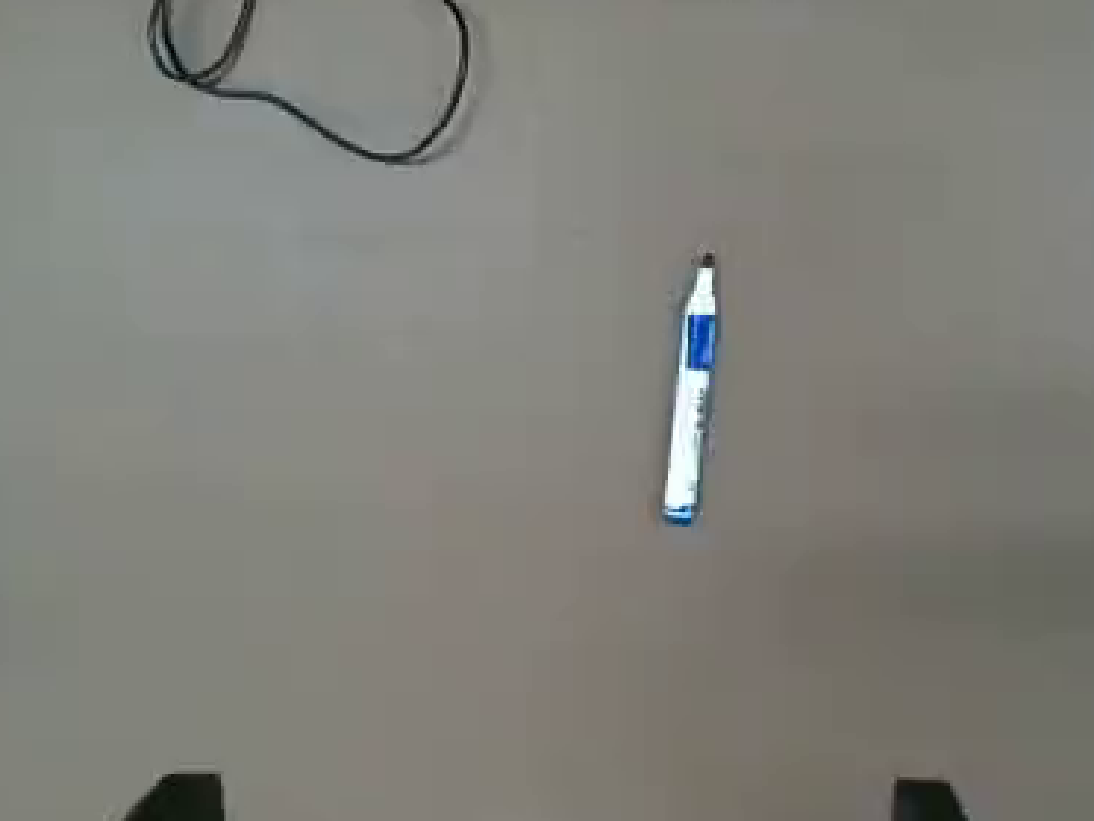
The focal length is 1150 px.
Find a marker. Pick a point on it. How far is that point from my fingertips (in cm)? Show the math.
Where the fingertips would meet: pixel (565, 795), depth ≈ 15.6 cm
Marker: pixel (689, 384), depth ≈ 57.7 cm
Forward = object depth - fingertip depth = 57.7 - 15.6 = 42.1 cm
Right of the fingertips ≈ 4.1 cm
Down from the fingertips ≈ -7.1 cm
Total distance = √(forward² + right² + down²) = √(42.1² + 4.1² + (-7.1)²) = 42.9 cm
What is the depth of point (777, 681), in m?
0.601
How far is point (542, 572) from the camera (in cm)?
60.1
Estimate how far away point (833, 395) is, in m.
0.585
